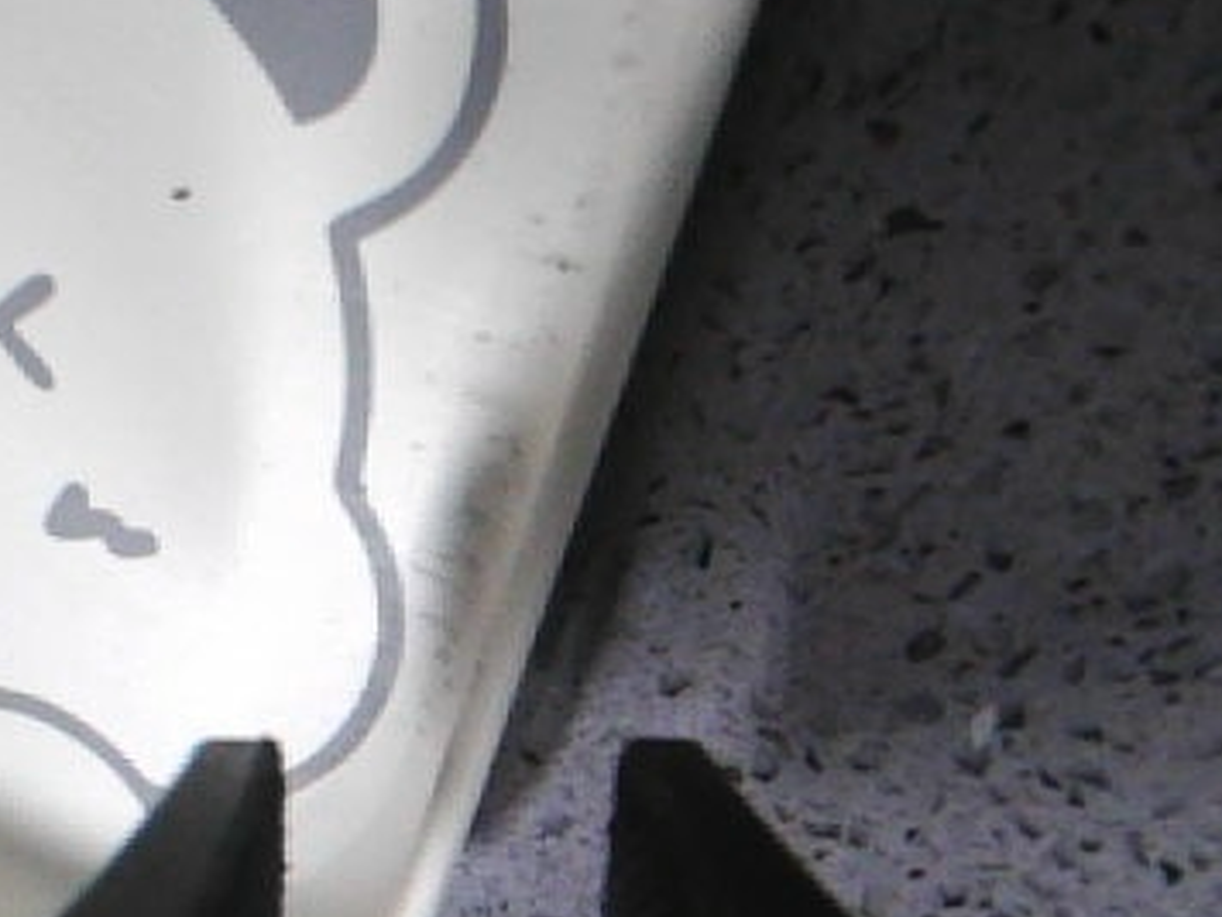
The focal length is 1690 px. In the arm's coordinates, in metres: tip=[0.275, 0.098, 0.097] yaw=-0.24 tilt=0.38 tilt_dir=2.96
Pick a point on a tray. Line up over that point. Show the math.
Tray: at (22, 176)
Going straight down, the gripper lands at: (551, 720)
Offset right in the picture ≈ -0.048 m
Offset up in the picture ≈ 0.040 m
Picture right, in the arm's axes = (cos(yaw), sin(yaw)) = (cos(-0.24), sin(-0.24)) = (0.971, -0.238)
Picture up, in the arm's axes = (-sin(yaw), cos(yaw)) = (0.238, 0.971)
Move = offset right · picture right + offset up · picture up = -0.048 · (0.971, -0.238) + 0.040 · (0.238, 0.971) = (-0.037, 0.050) m
New position = tip + move = (0.275, 0.098) + (-0.037, 0.050) = (0.238, 0.148) m
Distance to move = √((-0.037)² + 0.050²) = 0.062 m
Lined up to begin with (within 0.02 m)? 0.062 ≥ 0.02, so no
